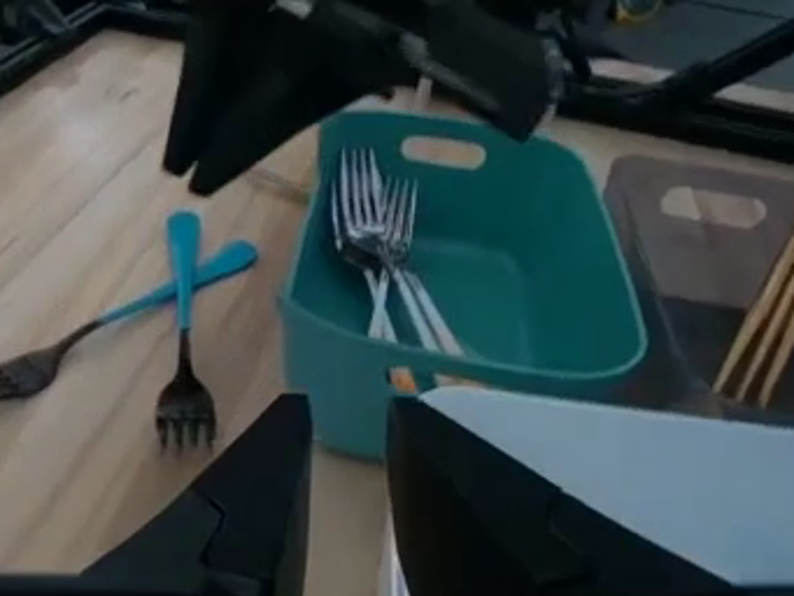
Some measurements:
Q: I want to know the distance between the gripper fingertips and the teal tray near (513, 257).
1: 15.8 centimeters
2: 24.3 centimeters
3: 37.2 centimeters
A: 3
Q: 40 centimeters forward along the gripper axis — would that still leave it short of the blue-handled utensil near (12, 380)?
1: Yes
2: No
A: 2
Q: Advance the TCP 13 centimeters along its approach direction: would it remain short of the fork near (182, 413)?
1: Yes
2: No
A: 1
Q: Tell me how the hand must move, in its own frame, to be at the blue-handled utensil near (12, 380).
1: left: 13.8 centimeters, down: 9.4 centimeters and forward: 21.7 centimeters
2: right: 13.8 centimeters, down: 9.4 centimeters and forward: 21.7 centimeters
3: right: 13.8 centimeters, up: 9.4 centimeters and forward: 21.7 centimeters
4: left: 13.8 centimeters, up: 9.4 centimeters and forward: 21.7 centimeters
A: 1
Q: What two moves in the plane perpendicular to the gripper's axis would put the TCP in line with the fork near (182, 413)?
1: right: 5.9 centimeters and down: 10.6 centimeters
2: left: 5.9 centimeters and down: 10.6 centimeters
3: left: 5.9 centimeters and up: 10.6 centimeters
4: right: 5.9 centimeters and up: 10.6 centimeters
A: 2
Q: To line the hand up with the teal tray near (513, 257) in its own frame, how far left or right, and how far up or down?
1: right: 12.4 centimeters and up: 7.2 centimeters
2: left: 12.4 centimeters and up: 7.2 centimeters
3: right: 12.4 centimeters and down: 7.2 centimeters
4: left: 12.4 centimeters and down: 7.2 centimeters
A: 3
